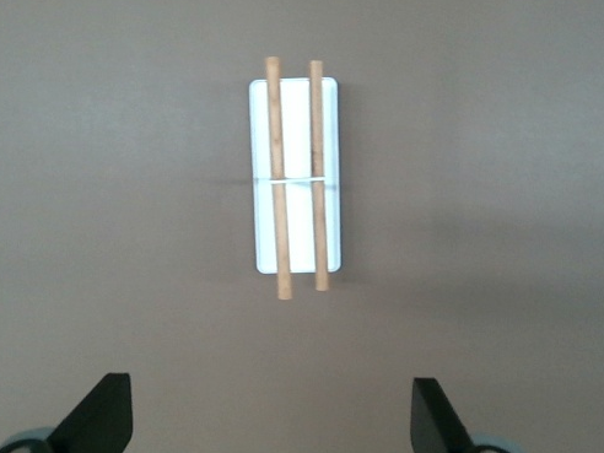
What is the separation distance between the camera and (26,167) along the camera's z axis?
0.597 meters

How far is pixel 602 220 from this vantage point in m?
0.598

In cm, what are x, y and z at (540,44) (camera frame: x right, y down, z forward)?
(29.1, -22.2, 57.5)

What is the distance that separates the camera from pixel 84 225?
1.986 ft

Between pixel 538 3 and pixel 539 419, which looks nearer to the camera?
pixel 538 3

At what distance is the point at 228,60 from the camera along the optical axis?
0.581 meters

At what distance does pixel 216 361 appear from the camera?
62.4 centimetres

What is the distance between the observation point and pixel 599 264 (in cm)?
60.4

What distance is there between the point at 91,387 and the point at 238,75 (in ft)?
1.475

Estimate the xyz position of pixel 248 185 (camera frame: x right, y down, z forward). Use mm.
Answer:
(-67, -51, 598)

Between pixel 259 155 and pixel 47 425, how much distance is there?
18.17 inches

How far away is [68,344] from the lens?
623 mm

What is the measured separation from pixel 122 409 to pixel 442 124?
0.528 m

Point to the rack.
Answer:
[296, 219]

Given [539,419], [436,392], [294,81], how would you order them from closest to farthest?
[436,392] < [294,81] < [539,419]

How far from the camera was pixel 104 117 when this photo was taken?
1.935ft

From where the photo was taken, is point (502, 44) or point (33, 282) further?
point (33, 282)

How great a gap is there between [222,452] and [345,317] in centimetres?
24.9
